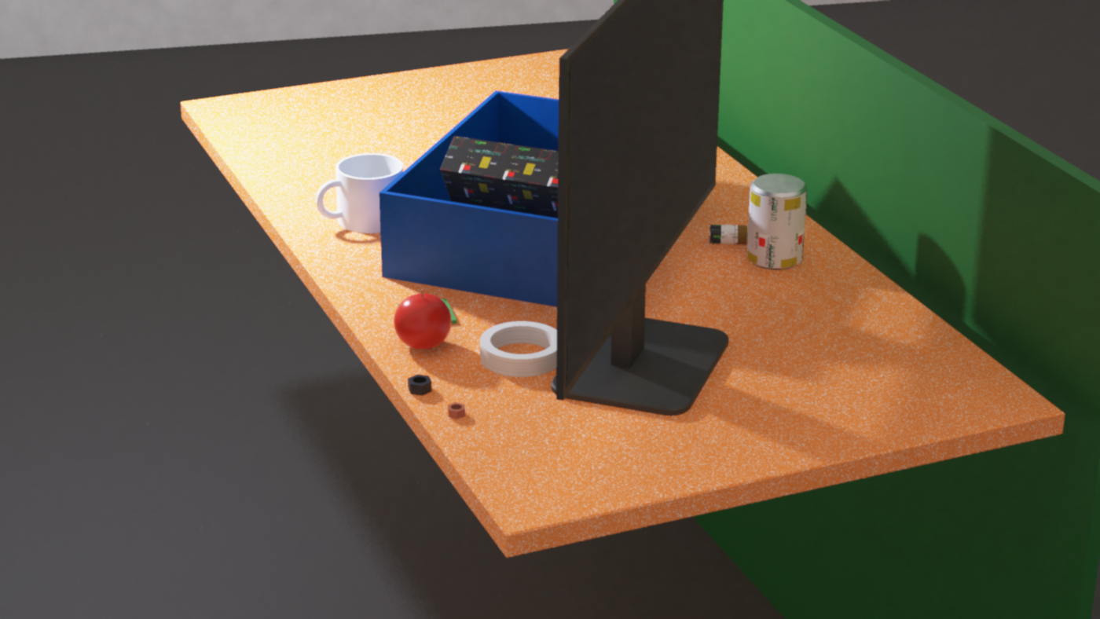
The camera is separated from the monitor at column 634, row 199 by 2.5 metres.
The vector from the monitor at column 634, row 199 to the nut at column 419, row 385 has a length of 0.3 metres.
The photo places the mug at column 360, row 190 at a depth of 2.9 metres.
